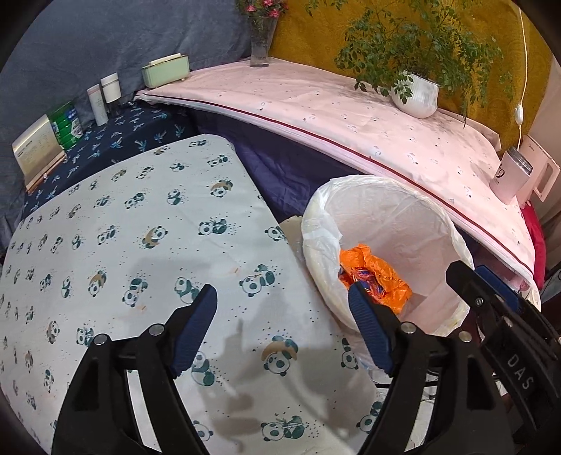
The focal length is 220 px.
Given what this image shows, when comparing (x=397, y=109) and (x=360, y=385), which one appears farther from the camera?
(x=397, y=109)

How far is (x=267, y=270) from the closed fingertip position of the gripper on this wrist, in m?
0.087

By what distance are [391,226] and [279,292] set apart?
0.259 metres

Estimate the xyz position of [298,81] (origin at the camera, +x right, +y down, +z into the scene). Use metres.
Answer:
(0.061, -0.503, 0.618)

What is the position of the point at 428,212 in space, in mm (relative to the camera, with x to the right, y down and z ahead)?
(236, -24, 288)

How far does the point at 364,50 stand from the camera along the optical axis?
0.423 m

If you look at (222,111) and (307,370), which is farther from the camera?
(222,111)

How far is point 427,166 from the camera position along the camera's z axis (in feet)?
1.020

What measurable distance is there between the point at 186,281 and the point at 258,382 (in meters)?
0.122

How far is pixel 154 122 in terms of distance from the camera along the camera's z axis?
1.857ft

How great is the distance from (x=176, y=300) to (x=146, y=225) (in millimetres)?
120

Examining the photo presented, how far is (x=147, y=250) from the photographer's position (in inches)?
8.77

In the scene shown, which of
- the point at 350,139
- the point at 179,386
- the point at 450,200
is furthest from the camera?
the point at 350,139

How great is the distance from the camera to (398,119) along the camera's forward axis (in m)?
0.467

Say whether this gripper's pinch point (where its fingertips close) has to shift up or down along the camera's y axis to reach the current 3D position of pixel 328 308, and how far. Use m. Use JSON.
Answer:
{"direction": "down", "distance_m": 0.044}

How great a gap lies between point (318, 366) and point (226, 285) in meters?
0.116

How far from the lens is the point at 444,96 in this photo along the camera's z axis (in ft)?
1.726

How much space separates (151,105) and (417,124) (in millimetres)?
963

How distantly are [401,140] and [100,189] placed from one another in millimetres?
608

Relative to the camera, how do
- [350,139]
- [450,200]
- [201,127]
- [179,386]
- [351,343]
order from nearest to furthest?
[179,386]
[351,343]
[450,200]
[350,139]
[201,127]

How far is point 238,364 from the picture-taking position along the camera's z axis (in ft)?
0.511

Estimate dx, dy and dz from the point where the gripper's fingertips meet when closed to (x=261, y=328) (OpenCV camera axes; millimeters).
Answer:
(-18, 56, 48)

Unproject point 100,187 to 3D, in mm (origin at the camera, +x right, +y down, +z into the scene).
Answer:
(-344, -76, 298)

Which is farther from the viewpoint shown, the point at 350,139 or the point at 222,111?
the point at 222,111

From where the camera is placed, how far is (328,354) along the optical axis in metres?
0.164

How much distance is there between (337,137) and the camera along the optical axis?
1.105ft

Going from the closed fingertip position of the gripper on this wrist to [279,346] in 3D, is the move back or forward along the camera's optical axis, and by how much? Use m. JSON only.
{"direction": "forward", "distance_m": 0.038}
